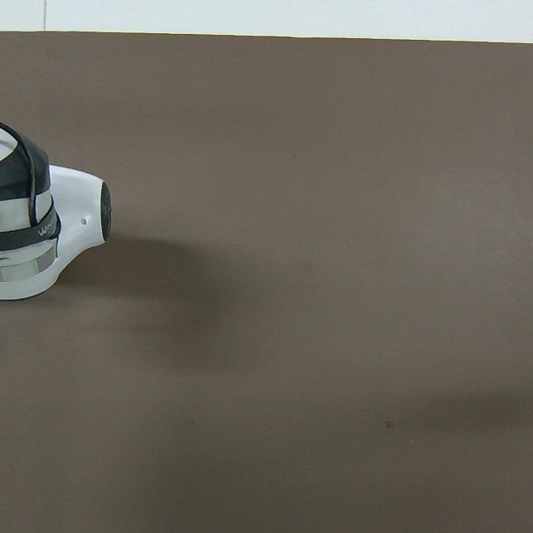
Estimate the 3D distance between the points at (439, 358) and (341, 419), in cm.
17.2
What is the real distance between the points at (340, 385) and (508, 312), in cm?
27.6
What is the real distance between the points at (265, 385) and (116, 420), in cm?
22.7
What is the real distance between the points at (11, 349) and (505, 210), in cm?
77.5
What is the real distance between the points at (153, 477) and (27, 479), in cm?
18.0
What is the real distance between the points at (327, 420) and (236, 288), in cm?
23.8
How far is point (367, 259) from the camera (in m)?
0.856
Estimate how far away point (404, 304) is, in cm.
85.1
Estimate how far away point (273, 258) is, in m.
0.855
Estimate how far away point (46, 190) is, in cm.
54.3
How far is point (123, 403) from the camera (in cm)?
83.9
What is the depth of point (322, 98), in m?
0.881
